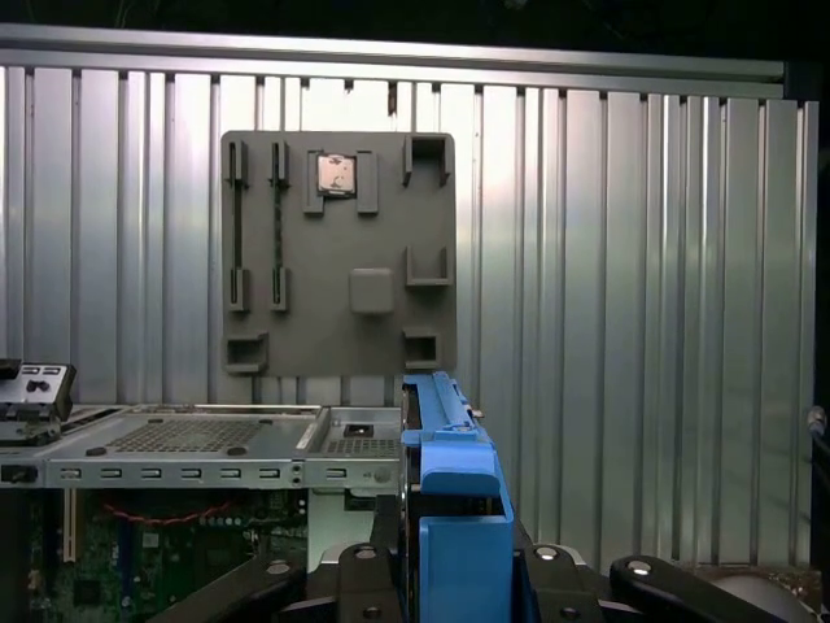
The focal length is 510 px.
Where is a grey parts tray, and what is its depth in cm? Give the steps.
Location: (339, 255)
Endpoints: (339, 133), (339, 374)
Size in the image = 374 − 133 = 241 px
Physical size ≈ 21.4 cm
Distance from the camera = focal length × physical size ÷ size in the image = 510 × 21.4 ÷ 241 = 45.3 cm
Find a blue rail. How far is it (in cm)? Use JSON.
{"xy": [464, 561], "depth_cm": 11.3}
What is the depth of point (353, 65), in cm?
46.1
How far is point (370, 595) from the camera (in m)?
0.093
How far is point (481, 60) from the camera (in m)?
0.470
